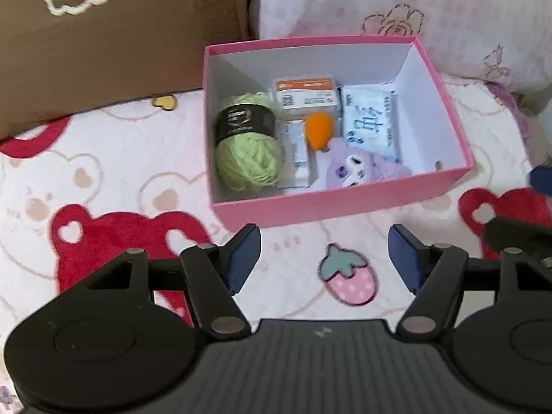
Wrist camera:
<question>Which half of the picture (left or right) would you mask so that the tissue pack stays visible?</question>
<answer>left</answer>
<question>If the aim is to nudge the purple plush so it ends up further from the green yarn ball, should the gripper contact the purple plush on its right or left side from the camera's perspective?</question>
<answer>left</answer>
